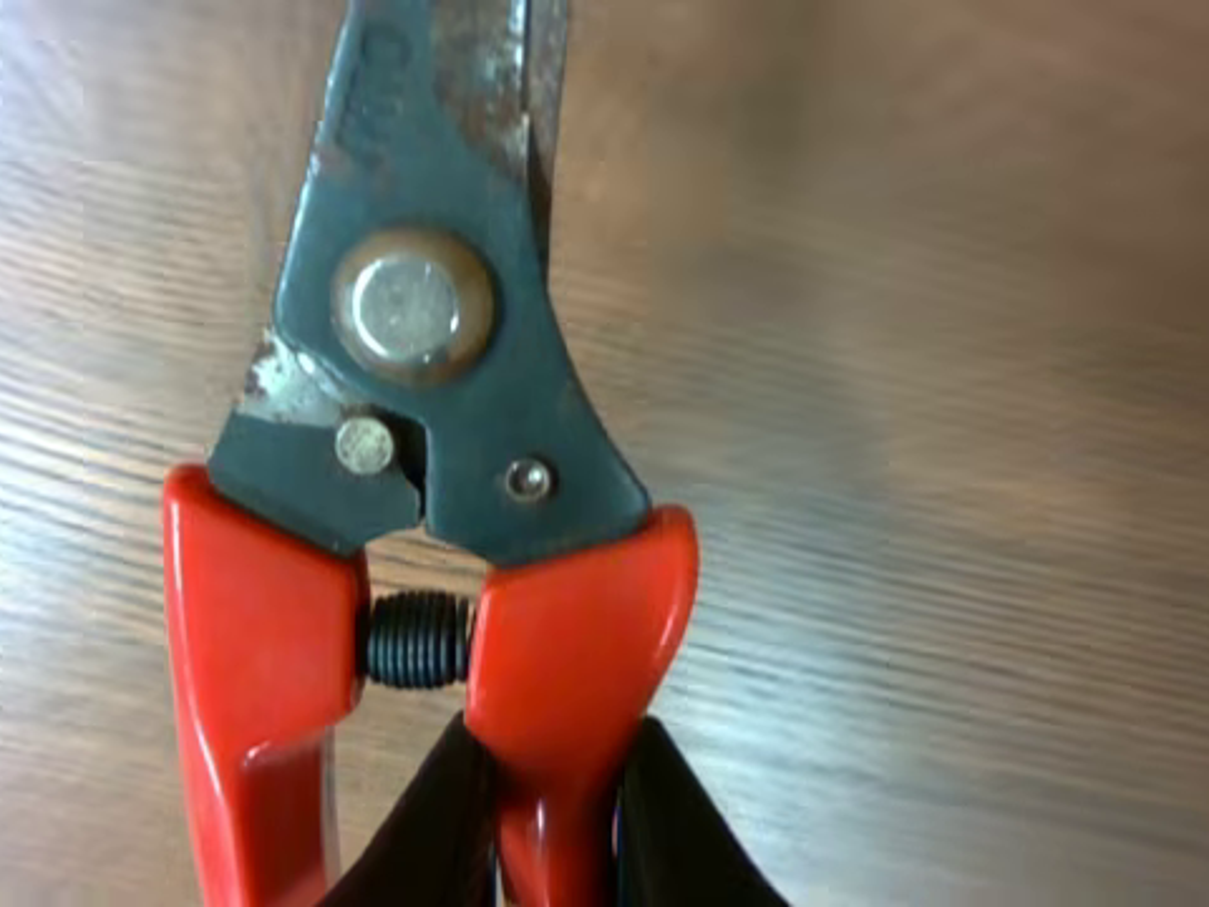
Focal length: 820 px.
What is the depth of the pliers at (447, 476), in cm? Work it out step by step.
Physical span ~ 4.3 cm
Opposite edges: (165, 540), (608, 441)
Span in the image = sqrt((608 - 165)**2 + (540 - 441)**2) = 454 px
Depth = focal length * physical span / span in the image = 820 * 4.3 / 454 = 7.8 cm
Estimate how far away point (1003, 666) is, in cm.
14.9
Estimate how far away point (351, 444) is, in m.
0.076
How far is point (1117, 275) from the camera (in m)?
0.124
